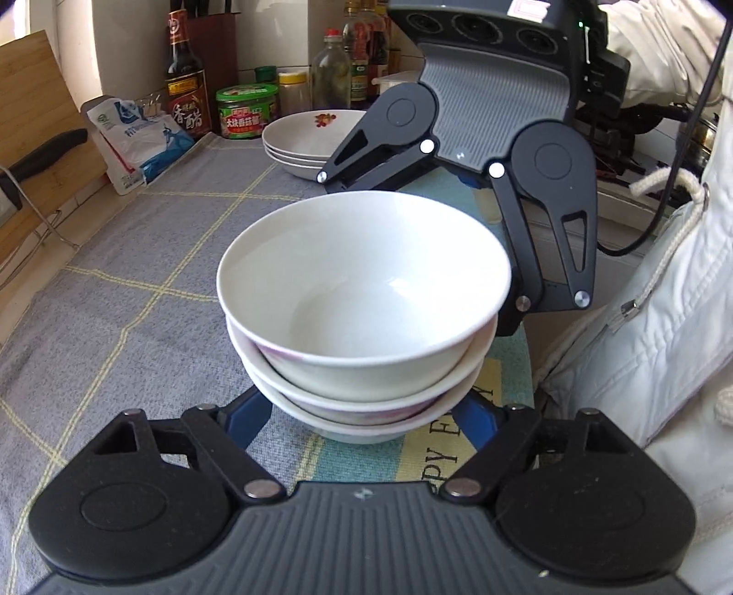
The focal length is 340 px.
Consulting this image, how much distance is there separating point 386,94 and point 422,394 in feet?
0.546

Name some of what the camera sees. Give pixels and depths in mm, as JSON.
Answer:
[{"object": "blue-white bag", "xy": [138, 137], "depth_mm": 352}]

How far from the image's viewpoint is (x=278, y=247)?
146mm

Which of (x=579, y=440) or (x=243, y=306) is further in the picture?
(x=243, y=306)

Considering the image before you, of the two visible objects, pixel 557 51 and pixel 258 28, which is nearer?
pixel 557 51

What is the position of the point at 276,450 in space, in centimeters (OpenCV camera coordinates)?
(-4.3, 7.2, 15.6)

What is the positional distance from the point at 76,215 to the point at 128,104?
0.174 m

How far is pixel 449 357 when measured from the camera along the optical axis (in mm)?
94

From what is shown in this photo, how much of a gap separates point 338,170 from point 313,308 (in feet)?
0.290

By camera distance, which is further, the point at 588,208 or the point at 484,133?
the point at 484,133

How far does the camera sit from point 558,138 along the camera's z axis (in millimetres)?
123

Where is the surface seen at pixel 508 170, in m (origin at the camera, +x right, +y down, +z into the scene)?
(0.069, -0.065, 0.141)

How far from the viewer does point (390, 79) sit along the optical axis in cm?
52.6

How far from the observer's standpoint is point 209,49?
40.9 cm

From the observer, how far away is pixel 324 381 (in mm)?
90

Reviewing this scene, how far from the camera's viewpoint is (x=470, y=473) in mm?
63

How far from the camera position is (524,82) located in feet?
0.403

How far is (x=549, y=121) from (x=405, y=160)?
7.8cm
